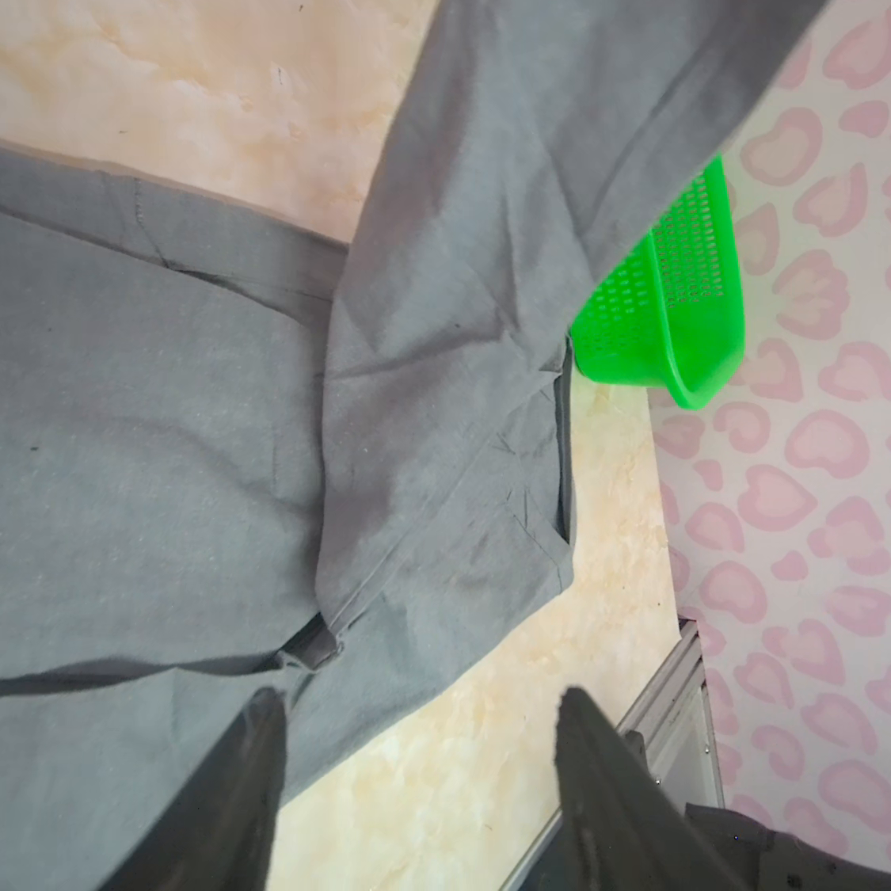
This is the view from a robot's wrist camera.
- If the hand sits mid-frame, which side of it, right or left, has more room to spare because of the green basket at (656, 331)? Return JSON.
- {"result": "left"}
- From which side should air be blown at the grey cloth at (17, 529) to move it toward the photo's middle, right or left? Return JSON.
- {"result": "left"}
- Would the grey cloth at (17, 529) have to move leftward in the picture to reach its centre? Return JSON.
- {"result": "no"}
